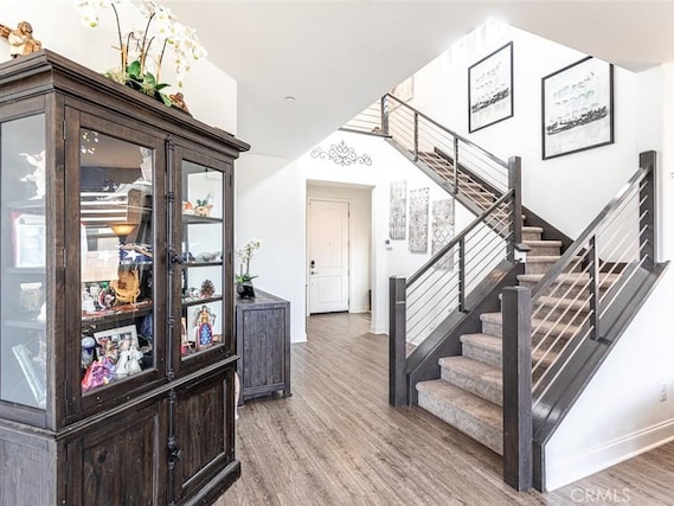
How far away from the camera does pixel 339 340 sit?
5.78 m

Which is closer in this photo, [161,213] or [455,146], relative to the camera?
[161,213]

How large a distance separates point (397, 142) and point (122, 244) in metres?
5.14

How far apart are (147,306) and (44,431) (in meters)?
0.56

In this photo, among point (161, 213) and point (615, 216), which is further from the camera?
point (615, 216)

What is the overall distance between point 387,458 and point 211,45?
2.86 meters

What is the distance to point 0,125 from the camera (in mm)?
1323

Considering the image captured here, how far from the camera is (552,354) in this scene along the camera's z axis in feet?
9.61

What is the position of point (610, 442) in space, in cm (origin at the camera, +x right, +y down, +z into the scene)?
(177, 122, 248)

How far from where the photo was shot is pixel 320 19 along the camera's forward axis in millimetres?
2074

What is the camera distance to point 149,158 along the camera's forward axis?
1.64 m

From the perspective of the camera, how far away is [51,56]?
1.16 meters

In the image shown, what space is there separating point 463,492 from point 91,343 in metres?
2.08

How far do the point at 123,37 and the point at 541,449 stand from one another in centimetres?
311

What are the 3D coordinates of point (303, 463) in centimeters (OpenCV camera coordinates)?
(-21, 136, 247)

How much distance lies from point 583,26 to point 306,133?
2.66m

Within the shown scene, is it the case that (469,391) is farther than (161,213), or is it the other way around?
(469,391)

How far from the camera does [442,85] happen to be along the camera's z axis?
19.8 feet

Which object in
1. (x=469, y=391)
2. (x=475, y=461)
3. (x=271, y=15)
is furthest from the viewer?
(x=469, y=391)

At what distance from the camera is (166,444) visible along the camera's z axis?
1.72 meters

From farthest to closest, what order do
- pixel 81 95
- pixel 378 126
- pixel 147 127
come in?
pixel 378 126, pixel 147 127, pixel 81 95

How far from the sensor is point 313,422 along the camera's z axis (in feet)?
10.0

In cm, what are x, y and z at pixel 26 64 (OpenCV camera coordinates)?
(-96, -58, 117)
